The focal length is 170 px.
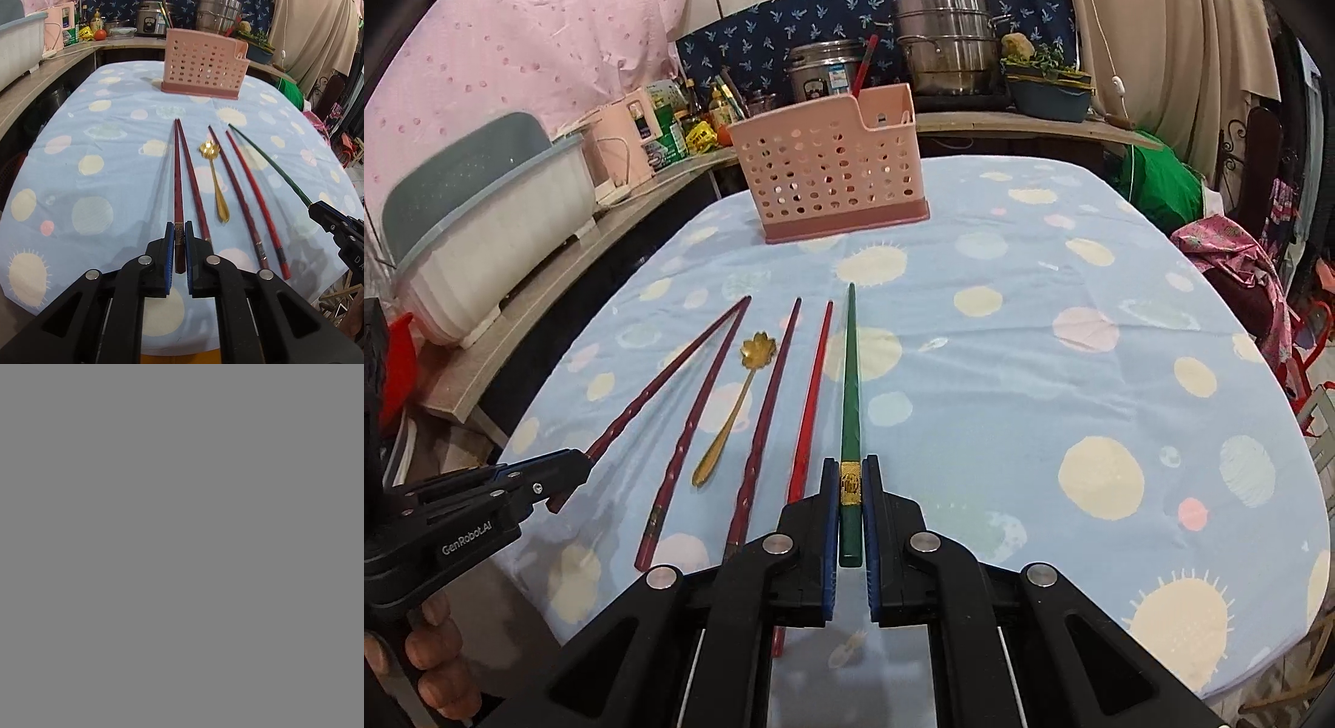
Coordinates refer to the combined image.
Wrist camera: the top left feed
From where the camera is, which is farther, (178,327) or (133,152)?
(133,152)

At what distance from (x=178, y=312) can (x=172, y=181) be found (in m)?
0.14

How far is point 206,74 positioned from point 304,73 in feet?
4.69

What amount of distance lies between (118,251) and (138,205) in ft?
0.18

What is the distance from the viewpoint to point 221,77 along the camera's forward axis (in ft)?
1.04

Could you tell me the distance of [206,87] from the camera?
0.34 metres

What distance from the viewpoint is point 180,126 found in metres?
0.26

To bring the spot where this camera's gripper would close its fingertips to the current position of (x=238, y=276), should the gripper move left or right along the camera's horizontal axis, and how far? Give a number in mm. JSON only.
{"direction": "right", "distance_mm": 26}

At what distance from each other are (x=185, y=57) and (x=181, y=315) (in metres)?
0.40

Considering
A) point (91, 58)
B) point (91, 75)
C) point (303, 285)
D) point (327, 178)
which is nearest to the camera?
point (303, 285)

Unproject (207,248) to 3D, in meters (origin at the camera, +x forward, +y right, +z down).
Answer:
(0.089, 0.014, 0.037)

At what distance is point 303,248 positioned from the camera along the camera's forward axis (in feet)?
0.55

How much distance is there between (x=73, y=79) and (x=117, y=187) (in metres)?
0.68

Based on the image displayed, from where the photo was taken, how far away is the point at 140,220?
0.17 m

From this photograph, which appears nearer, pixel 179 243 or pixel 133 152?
pixel 179 243

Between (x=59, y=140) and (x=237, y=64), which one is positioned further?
(x=237, y=64)

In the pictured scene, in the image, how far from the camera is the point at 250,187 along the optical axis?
0.697 feet

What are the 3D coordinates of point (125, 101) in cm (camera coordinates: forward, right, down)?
(29.5, -10.9, -15.6)

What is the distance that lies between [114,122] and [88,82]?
23.2cm

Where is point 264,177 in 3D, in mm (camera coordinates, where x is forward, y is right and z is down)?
(229, 120, -7)

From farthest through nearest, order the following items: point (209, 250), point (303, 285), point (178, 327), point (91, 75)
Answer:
point (91, 75) → point (303, 285) → point (178, 327) → point (209, 250)

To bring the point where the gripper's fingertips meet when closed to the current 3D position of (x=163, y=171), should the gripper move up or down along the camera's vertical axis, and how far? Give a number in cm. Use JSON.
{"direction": "up", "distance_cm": 4.7}

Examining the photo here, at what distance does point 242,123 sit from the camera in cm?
30.3

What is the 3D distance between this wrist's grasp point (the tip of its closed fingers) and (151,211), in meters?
0.05

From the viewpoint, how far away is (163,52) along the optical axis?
66.2 centimetres

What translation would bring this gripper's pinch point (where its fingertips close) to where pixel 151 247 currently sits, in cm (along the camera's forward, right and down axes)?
(-4.0, -1.4, 0.2)

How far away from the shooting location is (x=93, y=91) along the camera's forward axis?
317mm
